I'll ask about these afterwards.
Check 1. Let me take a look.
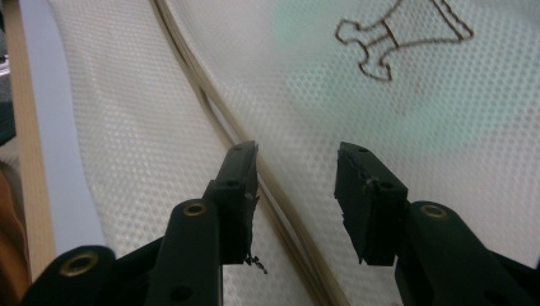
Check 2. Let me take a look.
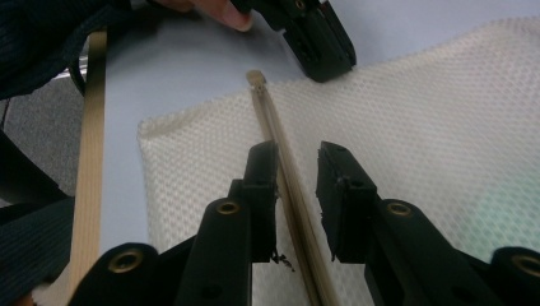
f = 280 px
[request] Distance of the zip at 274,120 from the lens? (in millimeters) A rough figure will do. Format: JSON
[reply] {"estimate_mm": 167}
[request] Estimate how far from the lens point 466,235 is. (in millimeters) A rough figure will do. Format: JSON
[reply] {"estimate_mm": 130}
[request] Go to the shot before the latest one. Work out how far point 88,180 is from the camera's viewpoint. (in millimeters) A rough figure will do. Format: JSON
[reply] {"estimate_mm": 149}
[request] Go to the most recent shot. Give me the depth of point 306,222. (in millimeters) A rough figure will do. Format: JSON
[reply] {"estimate_mm": 137}
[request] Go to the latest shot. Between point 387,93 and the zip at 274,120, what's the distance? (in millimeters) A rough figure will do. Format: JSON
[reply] {"estimate_mm": 75}
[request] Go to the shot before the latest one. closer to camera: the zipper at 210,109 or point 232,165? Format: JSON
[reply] {"estimate": "point 232,165"}
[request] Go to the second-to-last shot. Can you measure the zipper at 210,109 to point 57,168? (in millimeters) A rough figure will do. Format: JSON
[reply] {"estimate_mm": 103}
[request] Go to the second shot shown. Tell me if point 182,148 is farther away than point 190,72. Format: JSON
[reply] {"estimate": false}
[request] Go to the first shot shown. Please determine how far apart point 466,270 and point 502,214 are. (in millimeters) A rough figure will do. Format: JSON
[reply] {"estimate_mm": 114}
